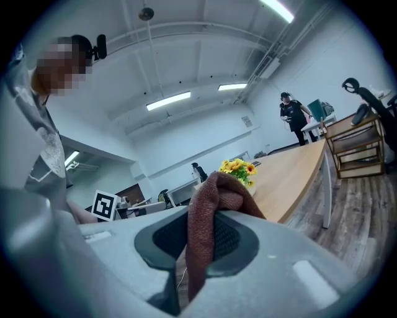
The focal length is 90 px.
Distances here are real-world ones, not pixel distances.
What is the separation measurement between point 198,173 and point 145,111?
2681 millimetres

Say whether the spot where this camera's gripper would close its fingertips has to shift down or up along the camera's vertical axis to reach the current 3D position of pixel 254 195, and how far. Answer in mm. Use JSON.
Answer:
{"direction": "down", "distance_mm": 100}

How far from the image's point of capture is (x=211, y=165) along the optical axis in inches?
144.19

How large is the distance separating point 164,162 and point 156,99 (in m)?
2.124

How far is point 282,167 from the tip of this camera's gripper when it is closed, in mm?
583

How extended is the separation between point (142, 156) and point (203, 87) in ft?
10.714

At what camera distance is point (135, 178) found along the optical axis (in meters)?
2.939

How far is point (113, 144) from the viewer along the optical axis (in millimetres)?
1977

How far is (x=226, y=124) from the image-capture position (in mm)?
3918

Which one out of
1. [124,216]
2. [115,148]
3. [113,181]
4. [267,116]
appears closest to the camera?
[124,216]

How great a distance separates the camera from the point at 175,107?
3.196 metres

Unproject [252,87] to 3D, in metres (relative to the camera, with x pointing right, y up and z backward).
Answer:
(2.430, 3.304, -3.368)

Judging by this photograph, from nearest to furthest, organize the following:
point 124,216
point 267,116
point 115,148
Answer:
point 124,216 < point 115,148 < point 267,116

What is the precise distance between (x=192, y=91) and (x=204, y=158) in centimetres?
241.0

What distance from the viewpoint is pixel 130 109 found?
2133 mm

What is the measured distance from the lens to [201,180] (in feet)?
10.065

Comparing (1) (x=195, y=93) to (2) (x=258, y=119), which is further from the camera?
(2) (x=258, y=119)

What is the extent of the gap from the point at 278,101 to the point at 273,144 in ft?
6.492

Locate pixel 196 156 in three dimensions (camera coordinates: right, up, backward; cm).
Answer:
(-12.1, 12.7, -361.5)

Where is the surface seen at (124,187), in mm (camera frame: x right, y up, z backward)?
(-2767, -1023, -2844)

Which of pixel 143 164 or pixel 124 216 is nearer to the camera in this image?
pixel 124 216

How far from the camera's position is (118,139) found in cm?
228.9

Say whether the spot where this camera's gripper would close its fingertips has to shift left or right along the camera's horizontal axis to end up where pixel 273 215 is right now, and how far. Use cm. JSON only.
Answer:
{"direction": "right", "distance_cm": 20.4}

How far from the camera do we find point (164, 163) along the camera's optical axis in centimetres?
333.1

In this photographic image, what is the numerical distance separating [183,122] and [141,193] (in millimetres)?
3181

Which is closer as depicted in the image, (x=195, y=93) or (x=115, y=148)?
(x=115, y=148)

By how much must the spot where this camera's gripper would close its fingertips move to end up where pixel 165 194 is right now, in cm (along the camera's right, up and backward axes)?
(-113.8, -112.8, -283.0)
